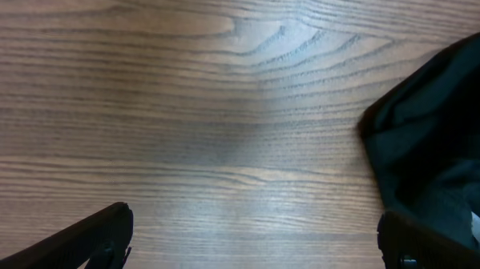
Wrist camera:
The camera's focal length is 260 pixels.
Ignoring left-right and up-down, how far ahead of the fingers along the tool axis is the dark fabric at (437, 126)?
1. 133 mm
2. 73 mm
1
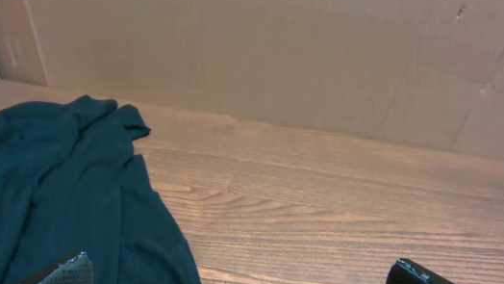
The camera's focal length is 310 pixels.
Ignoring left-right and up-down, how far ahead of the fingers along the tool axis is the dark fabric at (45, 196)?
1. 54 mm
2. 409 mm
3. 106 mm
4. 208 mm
4
